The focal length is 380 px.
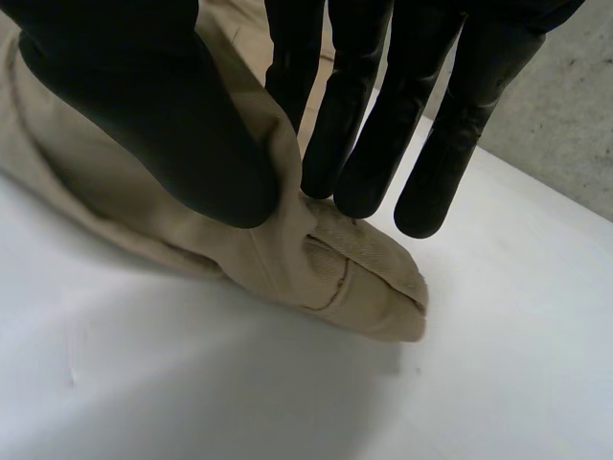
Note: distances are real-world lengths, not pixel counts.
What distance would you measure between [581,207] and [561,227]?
12.1 cm

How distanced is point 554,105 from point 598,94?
49 mm

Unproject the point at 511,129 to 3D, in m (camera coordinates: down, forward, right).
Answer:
(-0.147, 0.568, 0.316)

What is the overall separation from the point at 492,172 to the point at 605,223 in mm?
155

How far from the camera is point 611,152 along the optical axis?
1.627 ft

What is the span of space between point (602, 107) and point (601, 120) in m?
0.016

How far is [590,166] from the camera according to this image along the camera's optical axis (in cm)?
51.3

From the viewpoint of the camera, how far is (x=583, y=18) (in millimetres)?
490

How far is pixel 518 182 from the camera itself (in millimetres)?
519

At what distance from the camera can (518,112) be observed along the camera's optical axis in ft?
1.830

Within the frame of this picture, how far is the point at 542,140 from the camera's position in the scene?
21.43 inches

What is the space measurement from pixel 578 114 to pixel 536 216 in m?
0.191

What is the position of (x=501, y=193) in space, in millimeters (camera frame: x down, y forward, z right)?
(-42, 464, 245)

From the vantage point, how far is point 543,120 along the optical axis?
1.768ft

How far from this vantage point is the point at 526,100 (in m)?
0.548

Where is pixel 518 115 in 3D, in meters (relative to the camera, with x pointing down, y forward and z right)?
(-0.166, 0.559, 0.322)

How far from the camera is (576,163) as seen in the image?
0.523 meters
